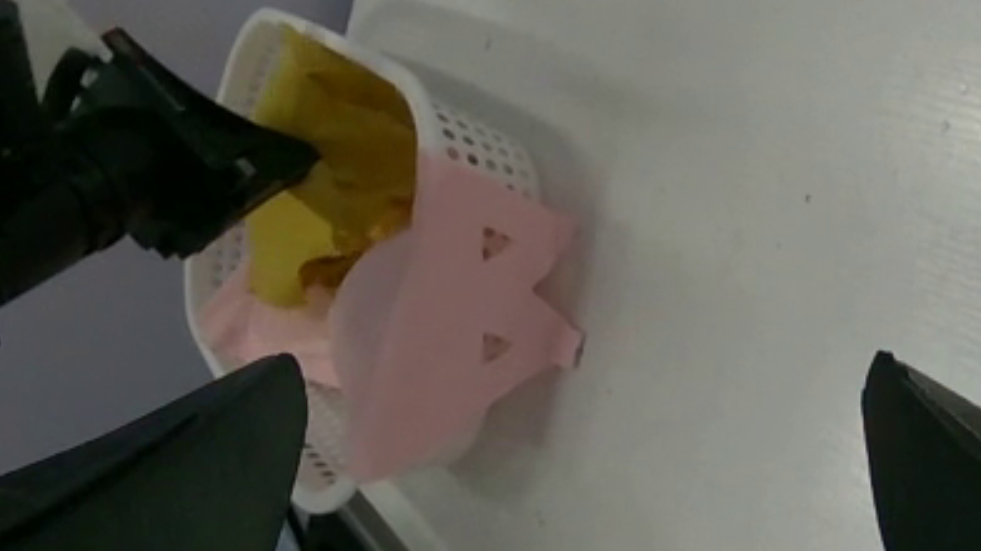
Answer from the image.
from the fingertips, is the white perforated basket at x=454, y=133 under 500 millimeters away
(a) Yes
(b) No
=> a
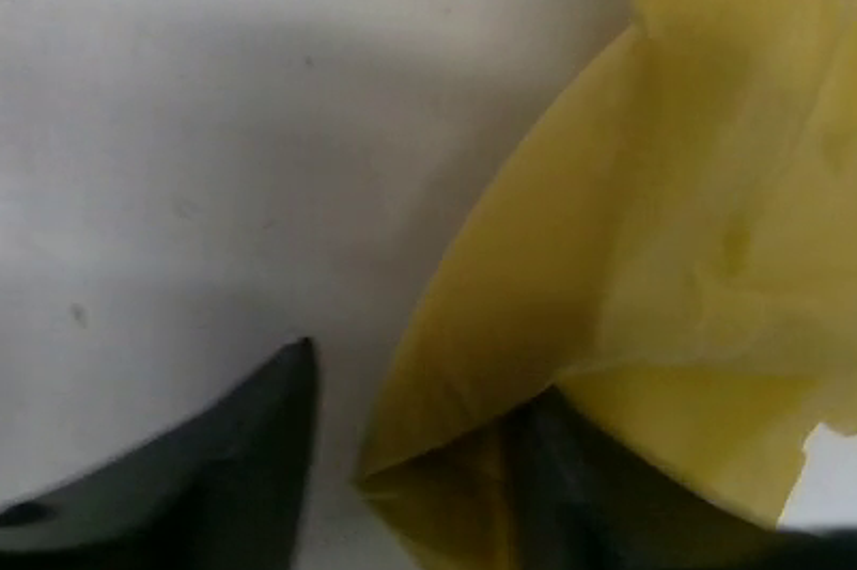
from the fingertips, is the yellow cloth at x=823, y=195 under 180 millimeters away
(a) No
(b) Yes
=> b
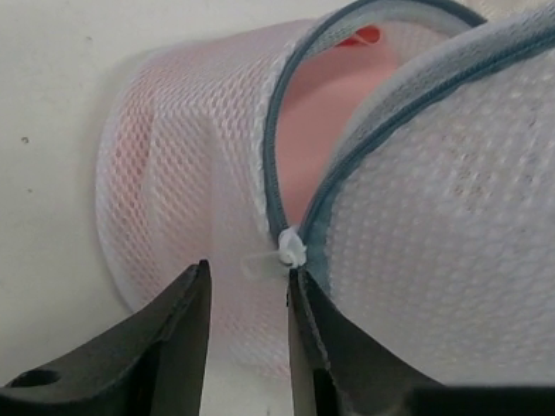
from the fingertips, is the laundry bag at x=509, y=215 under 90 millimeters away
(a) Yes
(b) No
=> a
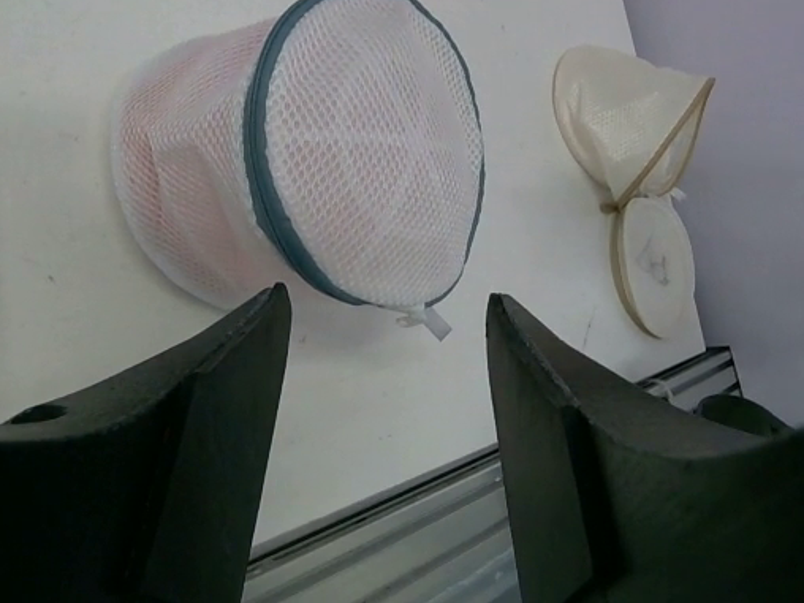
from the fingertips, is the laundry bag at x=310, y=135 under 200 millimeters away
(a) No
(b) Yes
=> b
